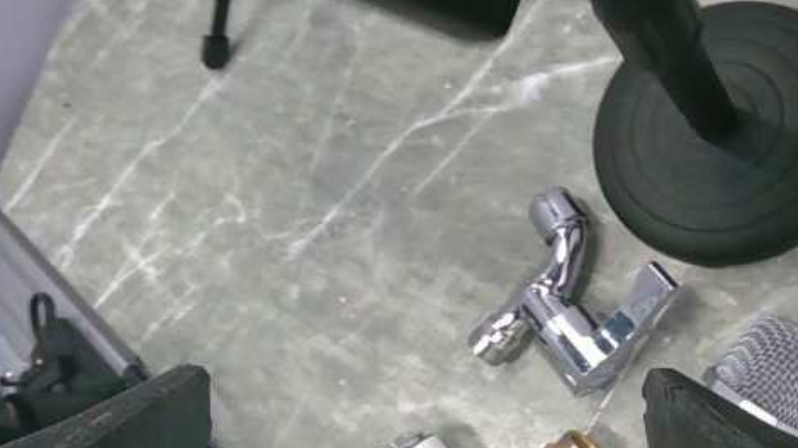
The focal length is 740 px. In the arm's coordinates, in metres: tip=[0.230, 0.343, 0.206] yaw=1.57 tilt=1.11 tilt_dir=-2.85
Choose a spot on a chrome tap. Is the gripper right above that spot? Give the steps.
Chrome tap: at (590, 350)
Spot straight below the gripper: (669, 394)
Error right in the picture ~ -0.023 m
Error up in the picture ~ 0.018 m
Picture right, in the arm's axes = (cos(yaw), sin(yaw)) = (cos(1.57), sin(1.57)) = (0.001, 1.000)
Picture up, in the arm's axes = (-sin(yaw), cos(yaw)) = (-1.000, 0.001)
Move = error right * picture right + error up * picture up = -0.023 * (0.001, 1.000) + 0.018 * (-1.000, 0.001) = (-0.018, -0.023) m
Target = tip + move = (0.230, 0.343) + (-0.018, -0.023) = (0.212, 0.320) m
Distance to move = sqrt((-0.018)**2 + (-0.023)**2) = 0.029 m
Lined up (within 0.02 m)? 0.029 >= 0.02, so no
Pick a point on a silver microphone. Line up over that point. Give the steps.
Silver microphone: at (785, 375)
Spot straight below the gripper: (669, 394)
Error right in the picture ~ 0.051 m
Error up in the picture ~ 0.005 m
Picture right, in the arm's axes = (cos(yaw), sin(yaw)) = (cos(1.57), sin(1.57)) = (0.001, 1.000)
Picture up, in the arm's axes = (-sin(yaw), cos(yaw)) = (-1.000, 0.001)
Move = error right * picture right + error up * picture up = 0.051 * (0.001, 1.000) + 0.005 * (-1.000, 0.001) = (-0.005, 0.051) m
Target = tip + move = (0.230, 0.343) + (-0.005, 0.051) = (0.225, 0.394) m
Distance to move = sqrt((-0.005)**2 + 0.051**2) = 0.051 m
Lined up already (within 0.02 m)? 0.051 >= 0.02, so no
